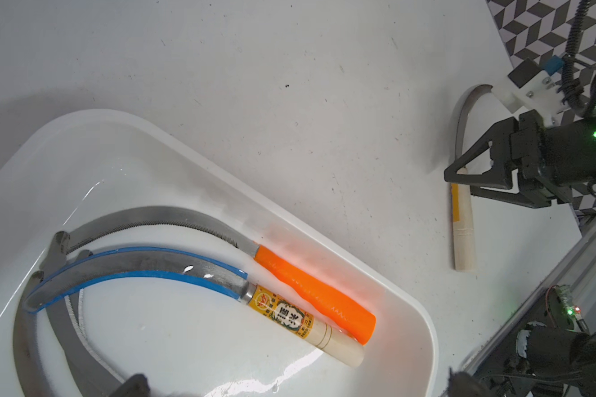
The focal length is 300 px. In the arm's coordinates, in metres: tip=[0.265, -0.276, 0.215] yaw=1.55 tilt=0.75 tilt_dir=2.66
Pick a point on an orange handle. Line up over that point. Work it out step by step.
Orange handle: at (329, 299)
Where the gripper would land: (201, 309)
Error right in the image ≈ 0.121 m
Error up in the image ≈ 0.006 m
Image right, in the arm's axes = (cos(yaw), sin(yaw)) = (cos(1.55), sin(1.55)) = (0.021, 1.000)
Image up, in the arm's axes = (-sin(yaw), cos(yaw)) = (-1.000, 0.021)
Move = error right · image right + error up · image up = 0.121 · (0.021, 1.000) + 0.006 · (-1.000, 0.021) = (-0.003, 0.121) m
New position = tip + move = (0.265, -0.276) + (-0.003, 0.121) = (0.262, -0.155) m
Length of the move = √((-0.003)² + 0.121²) = 0.121 m
Already lined up (within 0.02 m)? 0.121 ≥ 0.02, so no
